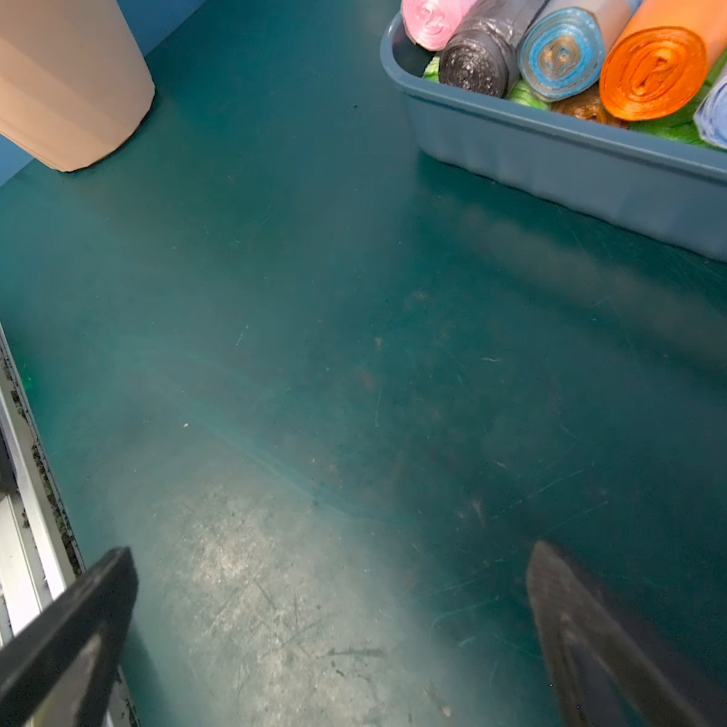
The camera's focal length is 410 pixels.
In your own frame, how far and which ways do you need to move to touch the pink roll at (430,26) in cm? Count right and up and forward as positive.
(6.7, 14.3, 25.1)
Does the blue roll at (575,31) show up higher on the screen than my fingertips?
yes
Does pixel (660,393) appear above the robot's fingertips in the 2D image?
yes
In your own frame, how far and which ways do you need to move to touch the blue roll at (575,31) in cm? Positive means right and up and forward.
(12.8, 13.0, 19.1)
